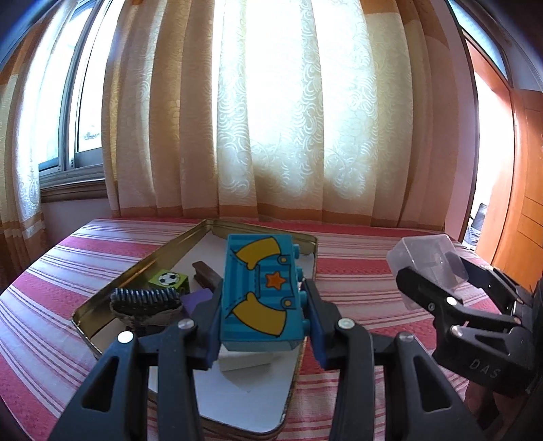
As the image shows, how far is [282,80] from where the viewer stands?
374 mm

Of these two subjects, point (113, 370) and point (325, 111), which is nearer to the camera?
point (113, 370)

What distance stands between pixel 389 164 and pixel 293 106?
301mm

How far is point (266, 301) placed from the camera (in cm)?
9.4

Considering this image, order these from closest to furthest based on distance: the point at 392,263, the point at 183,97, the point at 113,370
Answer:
1. the point at 113,370
2. the point at 392,263
3. the point at 183,97

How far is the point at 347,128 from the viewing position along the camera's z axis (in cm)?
42.2

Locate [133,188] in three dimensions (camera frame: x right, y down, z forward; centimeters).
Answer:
(-33.5, -11.2, 44.2)

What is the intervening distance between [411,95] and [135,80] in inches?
27.42

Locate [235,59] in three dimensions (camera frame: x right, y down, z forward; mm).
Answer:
(-65, -364, 321)

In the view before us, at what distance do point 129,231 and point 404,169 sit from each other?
2.336 ft

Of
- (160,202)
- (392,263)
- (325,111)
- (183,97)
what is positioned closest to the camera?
(392,263)

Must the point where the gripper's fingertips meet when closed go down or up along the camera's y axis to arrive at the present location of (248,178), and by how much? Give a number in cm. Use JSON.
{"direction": "up", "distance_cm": 15.2}

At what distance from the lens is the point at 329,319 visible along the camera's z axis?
0.081 meters

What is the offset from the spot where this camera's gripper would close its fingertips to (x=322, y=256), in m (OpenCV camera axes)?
(0.104, 0.010, 0.234)

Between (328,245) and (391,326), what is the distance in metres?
0.229

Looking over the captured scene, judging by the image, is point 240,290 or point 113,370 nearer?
point 113,370

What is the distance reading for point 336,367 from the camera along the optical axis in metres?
0.065

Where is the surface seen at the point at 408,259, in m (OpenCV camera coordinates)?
(0.101, 0.019, 0.121)

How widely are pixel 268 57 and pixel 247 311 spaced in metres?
0.514

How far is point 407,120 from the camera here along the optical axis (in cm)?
39.6

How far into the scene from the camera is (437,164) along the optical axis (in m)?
0.448

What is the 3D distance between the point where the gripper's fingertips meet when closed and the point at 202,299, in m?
0.108

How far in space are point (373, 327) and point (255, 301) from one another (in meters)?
0.193

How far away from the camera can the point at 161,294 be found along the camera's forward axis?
17.6cm

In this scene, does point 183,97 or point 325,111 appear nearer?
point 183,97

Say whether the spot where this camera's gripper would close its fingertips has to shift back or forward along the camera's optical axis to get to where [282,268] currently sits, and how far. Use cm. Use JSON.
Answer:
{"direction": "back", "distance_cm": 2.4}

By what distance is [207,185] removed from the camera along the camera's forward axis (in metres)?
0.457
